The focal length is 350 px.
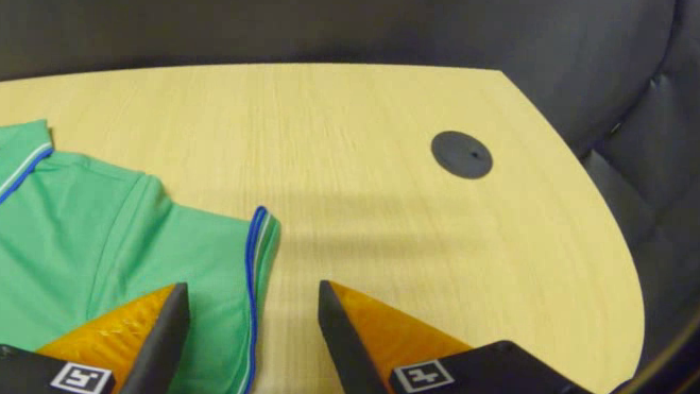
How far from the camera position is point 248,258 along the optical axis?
0.18 m

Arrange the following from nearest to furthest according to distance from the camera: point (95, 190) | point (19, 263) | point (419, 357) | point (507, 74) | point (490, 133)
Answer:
1. point (419, 357)
2. point (19, 263)
3. point (95, 190)
4. point (490, 133)
5. point (507, 74)

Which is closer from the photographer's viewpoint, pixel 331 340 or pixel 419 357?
pixel 419 357

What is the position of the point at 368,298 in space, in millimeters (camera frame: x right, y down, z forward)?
(10, 49, 140)

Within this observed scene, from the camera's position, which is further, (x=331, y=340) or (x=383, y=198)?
(x=383, y=198)

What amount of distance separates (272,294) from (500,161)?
213mm

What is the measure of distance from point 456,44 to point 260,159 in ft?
0.89

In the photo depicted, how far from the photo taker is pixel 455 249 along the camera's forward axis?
0.21m

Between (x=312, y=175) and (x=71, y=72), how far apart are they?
0.31 metres

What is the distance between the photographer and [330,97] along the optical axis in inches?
11.27

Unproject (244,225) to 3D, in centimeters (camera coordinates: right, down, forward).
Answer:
(-6.1, 2.0, 19.3)

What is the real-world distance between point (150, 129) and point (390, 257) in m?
0.21

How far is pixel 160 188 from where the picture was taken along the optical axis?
0.20 metres

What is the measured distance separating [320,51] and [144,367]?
335mm

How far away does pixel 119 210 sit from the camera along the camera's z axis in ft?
0.57

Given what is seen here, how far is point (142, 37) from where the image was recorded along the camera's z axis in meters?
0.25

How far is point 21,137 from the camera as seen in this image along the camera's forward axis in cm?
17.7

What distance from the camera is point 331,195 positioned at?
0.721ft

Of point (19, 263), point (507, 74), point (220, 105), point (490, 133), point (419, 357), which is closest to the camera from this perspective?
point (419, 357)

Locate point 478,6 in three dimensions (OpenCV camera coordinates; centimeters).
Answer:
(15.8, -21.4, 29.5)

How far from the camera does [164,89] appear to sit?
0.26 metres

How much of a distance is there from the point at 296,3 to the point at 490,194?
250mm

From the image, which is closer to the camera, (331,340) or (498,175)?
(331,340)
